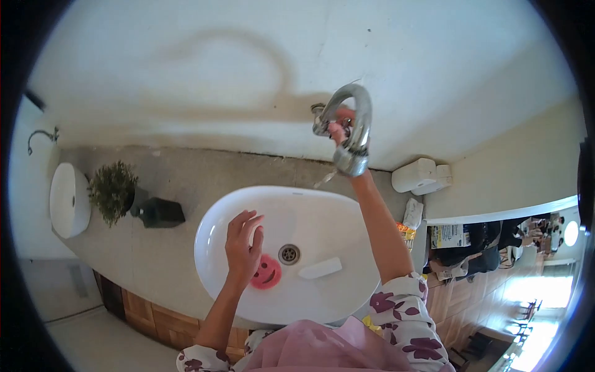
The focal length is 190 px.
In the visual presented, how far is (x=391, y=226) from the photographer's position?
313 millimetres

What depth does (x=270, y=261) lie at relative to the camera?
1.564ft

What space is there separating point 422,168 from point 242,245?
0.513 meters

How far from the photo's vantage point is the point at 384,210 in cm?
32.6

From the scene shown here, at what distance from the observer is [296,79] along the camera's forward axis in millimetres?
270

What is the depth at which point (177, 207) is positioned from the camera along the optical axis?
20.68 inches

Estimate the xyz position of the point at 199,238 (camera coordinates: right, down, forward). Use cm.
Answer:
(-24.1, 12.7, 39.7)

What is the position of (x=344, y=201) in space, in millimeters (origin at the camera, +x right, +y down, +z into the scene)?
(112, 41, 478)

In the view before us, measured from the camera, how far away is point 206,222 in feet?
1.344

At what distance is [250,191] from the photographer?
457 mm

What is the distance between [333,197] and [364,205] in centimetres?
13.2

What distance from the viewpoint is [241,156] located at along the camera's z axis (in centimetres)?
59.8

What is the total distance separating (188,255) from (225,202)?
0.807 feet

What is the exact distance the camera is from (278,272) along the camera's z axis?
47.0 cm

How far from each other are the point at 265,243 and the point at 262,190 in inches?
6.18

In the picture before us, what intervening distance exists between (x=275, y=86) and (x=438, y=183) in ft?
1.721

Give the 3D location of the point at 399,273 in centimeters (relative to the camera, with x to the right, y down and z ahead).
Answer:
(18.9, 16.8, 30.1)

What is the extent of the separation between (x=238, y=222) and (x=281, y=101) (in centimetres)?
24.8
